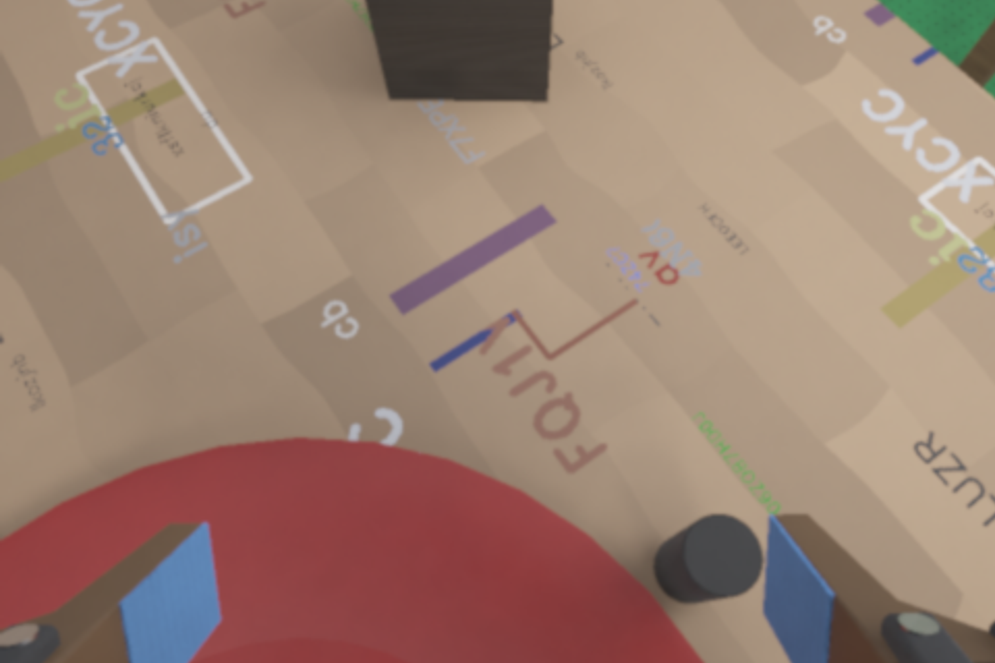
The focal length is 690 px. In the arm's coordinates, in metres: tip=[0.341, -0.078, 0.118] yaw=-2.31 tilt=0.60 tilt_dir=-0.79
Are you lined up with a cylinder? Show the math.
Cylinder: pixel (709, 560)
Spot straight below the gripper: (498, 590)
Offset right in the picture: about 0.053 m
Offset up in the picture: about 0.005 m
Picture right, in the arm's axes = (cos(yaw), sin(yaw)) = (cos(-2.31), sin(-2.31)) = (-0.674, -0.739)
Picture up, in the arm's axes = (-sin(yaw), cos(yaw)) = (0.739, -0.674)
Move = offset right * picture right + offset up * picture up = 0.053 * (-0.674, -0.739) + 0.005 * (0.739, -0.674) = (-0.032, -0.043) m
Target = tip + move = (0.341, -0.078) + (-0.032, -0.043) = (0.309, -0.121) m
Distance to move = sqrt((-0.032)^2 + (-0.043)^2) = 0.054 m
Lined up (within 0.02 m)? 0.054 >= 0.02, so no
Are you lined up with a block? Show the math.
Block: pixel (463, 32)
Spot straight below the gripper: (498, 590)
Offset right in the picture: about -0.013 m
Offset up in the picture: about 0.185 m
Picture right, in the arm's axes = (cos(yaw), sin(yaw)) = (cos(-2.31), sin(-2.31)) = (-0.674, -0.739)
Picture up, in the arm's axes = (-sin(yaw), cos(yaw)) = (0.739, -0.674)
Move = offset right * picture right + offset up * picture up = -0.013 * (-0.674, -0.739) + 0.185 * (0.739, -0.674) = (0.145, -0.115) m
Target = tip + move = (0.341, -0.078) + (0.145, -0.115) = (0.486, -0.193) m
Distance to move = sqrt(0.145^2 + (-0.115)^2) = 0.185 m
Lined up (within 0.02 m)? 0.185 >= 0.02, so no
